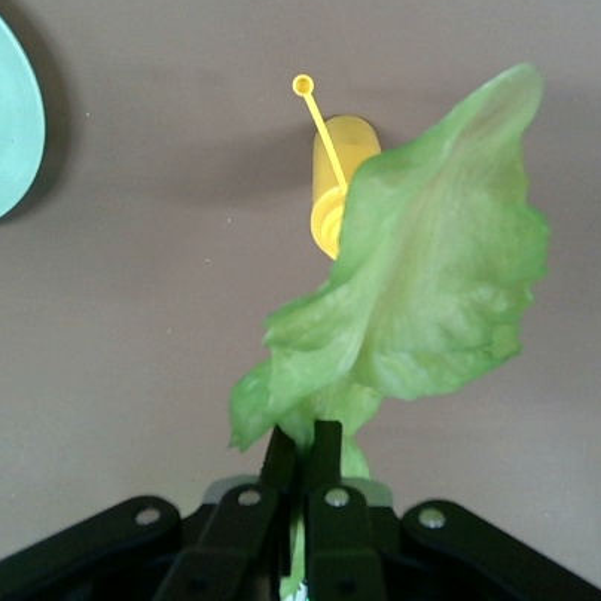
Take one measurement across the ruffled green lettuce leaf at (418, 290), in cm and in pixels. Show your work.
Physical size ≈ 9.5 cm
Opposite edges: (341, 422), (542, 83)
Size in the image = √((542 - 341)² + (422 - 83)²) = 394 px
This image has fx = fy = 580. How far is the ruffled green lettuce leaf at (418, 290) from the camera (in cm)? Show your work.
Depth = focal length · physical size / size in the image = 580 · 9.5 / 394 = 14.0 cm
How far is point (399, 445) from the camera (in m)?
0.57
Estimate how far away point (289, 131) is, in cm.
42.0
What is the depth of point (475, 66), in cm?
40.4
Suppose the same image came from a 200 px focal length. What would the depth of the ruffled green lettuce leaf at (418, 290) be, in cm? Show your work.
Depth = focal length · physical size / size in the image = 200 · 9.5 / 394 = 4.8 cm
